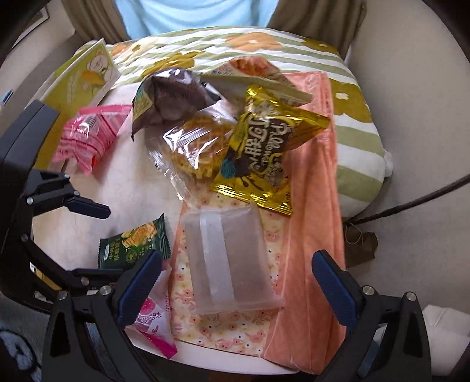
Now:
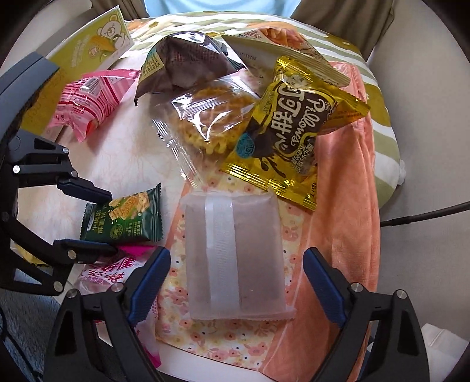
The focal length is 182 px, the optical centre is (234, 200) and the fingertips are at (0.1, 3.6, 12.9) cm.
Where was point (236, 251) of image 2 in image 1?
[227, 254]
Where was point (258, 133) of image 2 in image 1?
[236, 158]
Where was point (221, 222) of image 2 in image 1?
[213, 233]
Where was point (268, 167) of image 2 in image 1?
[248, 184]
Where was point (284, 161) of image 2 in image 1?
[260, 178]
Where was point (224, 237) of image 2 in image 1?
[217, 244]
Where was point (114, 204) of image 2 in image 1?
[126, 236]
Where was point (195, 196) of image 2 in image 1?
[191, 214]
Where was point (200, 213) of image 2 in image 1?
[196, 227]
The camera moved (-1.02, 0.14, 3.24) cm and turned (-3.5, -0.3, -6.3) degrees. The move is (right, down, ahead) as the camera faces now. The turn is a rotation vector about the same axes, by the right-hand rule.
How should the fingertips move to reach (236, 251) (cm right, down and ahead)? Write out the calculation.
Match in image 1: (227, 254)
Lens distortion: small
Corrected for the turn = (227, 254) rotated by (3.5, 0.3, 6.3) degrees = (223, 241)
Disparity in x = 223 - 236 = -13 px
Pixels from centre = 223 - 234 = -11 px
Depth = (focal length × move right - pixels from centre × move ahead) / disparity = (182 × (-1.02) - (-11) × 3.24) / (-13) = (-185.64 - (-35.64)) / (-13) = -150 / (-13) = 11.5 cm
Right of the camera = (x - centre x) × depth / focal length = (236 - 234) × 11.5 / 182 = 0.1 cm
Down from the camera = (y - centre y) × depth / focal length = (251 - 200) × 11.5 / 182 = 3.2 cm
From the fingertips = (right, down, depth) - fingertips = (0.1, 3.2, 11.5) - (0.1, 3.6, 12.9) = (0.0, -0.4, -1.4) cm
Between the fingers? yes
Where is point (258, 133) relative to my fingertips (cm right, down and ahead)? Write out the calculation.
Match in image 1: (236, 158)
Lens distortion: too large to triangulate
Depth by eye ≈ 12.1 cm
Right of the camera ≈ 1.7 cm
Down from the camera ≈ -4.7 cm
From the fingertips = (right, down, depth) - fingertips = (1.7, -4.7, 12.1) - (0.1, 3.6, 12.9) = (1.6, -8.3, -0.8) cm
Between the fingers? no
